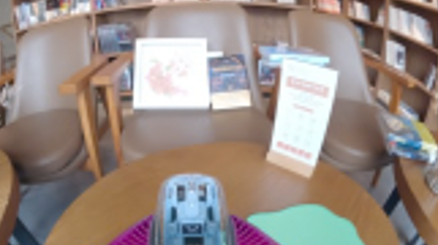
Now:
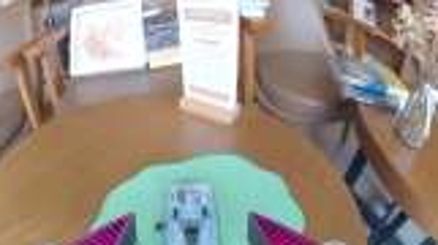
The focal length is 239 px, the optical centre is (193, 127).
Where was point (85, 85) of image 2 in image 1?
[148, 119]
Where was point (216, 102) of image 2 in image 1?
[299, 157]
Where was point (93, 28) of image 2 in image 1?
[158, 62]
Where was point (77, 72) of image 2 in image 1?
[139, 104]
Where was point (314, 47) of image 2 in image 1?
[355, 96]
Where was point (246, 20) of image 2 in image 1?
hidden
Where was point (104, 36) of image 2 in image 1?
[168, 72]
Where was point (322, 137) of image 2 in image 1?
[355, 180]
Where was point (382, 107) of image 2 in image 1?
[417, 160]
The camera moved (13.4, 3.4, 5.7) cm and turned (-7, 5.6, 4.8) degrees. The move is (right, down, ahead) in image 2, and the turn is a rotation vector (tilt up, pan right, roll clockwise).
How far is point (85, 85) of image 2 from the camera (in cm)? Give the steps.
Same point in image 1: (148, 119)
Lens distortion: too large to triangulate
Depth ~ 77.4 cm
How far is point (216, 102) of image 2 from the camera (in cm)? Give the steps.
Same point in image 1: (299, 157)
Lens distortion: too large to triangulate
Depth ~ 41.8 cm
